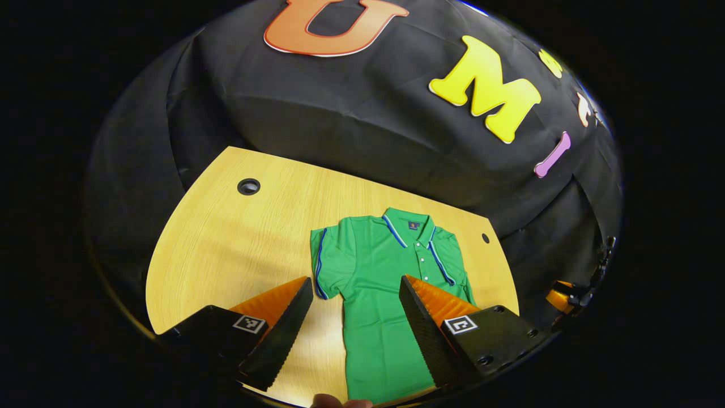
Estimate the camera's range to the wooden table at pixel <238, 238>. Reply in plain English.

Depth: 10.2 inches.

Estimate the camera's range to the green polo shirt at pixel <385, 294>. Reply in plain English.

Depth: 11.4 inches.

Estimate the camera's range to the spot at pixel <418, 199>. Reply in plain English.

Depth: 22.7 inches.

Estimate the camera's range to the spot at pixel <269, 120>. Reply in plain English.

Depth: 13.6 inches.

Estimate the camera's range to the spot at pixel <470, 141>. Reply in plain English.

Depth: 16.2 inches.

Estimate the camera's range to the spot at pixel <509, 161>. Reply in plain English.

Depth: 18.0 inches.

